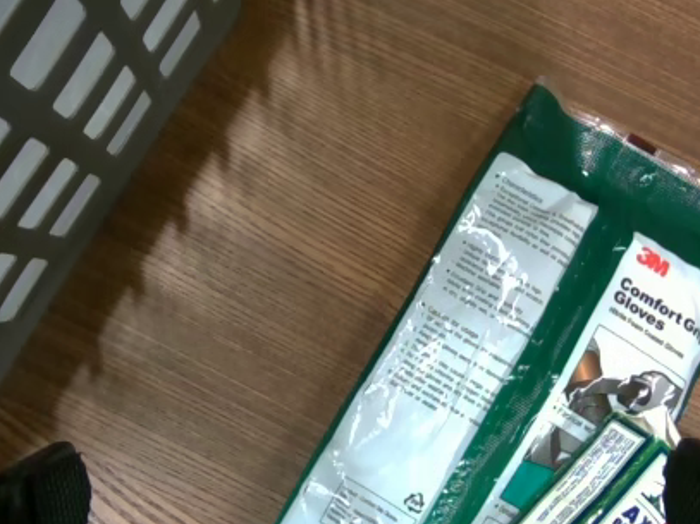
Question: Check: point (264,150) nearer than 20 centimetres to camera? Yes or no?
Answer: no

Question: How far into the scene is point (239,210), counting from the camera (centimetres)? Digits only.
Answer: 26.7

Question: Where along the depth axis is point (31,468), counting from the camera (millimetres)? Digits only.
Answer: 81

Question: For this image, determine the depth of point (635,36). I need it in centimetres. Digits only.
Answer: 27.3

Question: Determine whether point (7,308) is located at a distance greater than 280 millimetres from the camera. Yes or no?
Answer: no

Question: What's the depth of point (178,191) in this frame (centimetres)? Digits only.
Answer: 26.9

